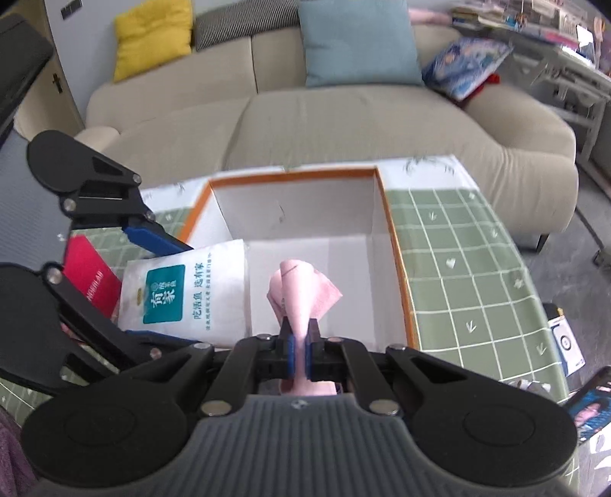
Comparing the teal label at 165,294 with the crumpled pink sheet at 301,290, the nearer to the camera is the crumpled pink sheet.
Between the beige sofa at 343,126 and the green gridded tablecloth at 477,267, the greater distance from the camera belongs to the beige sofa.
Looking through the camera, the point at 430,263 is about 347 mm away.
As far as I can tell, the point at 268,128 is 680 mm from the camera.
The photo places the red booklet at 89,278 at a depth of 313 mm.
